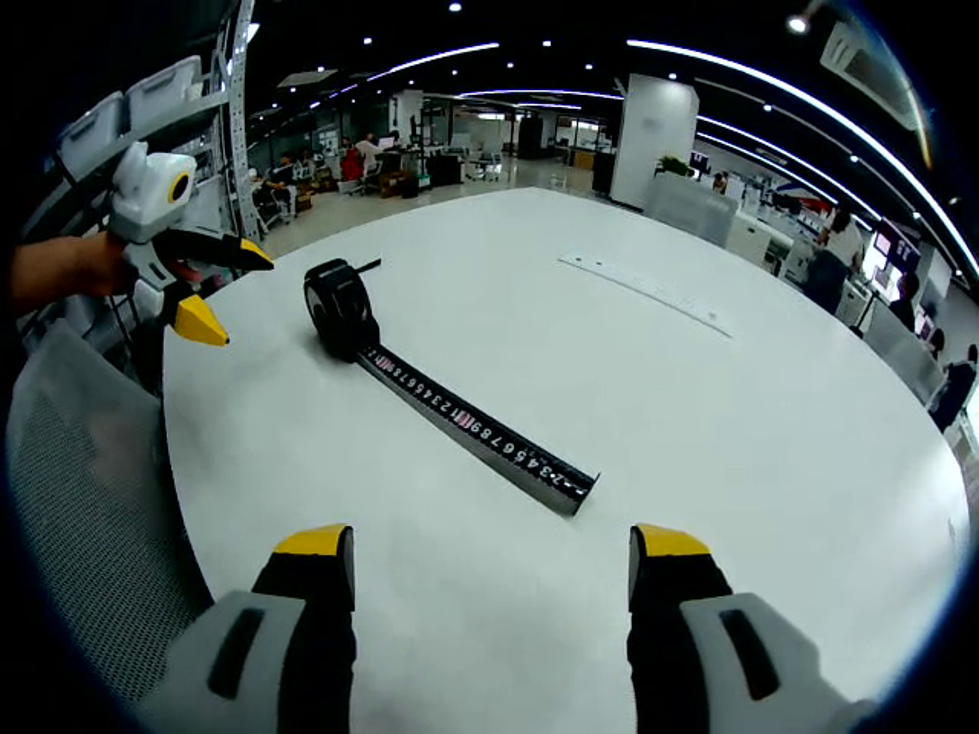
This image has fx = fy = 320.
Input: pos of the tape measure relative to cam, x right, y down, z forward, in millimeters
Output: (-136, -67, 254)
Input: What is the position of the black numbered blade expressed in the camera frame? Axes: x right, y down, z forward. Answer in millimeters.
Output: (13, 52, 208)
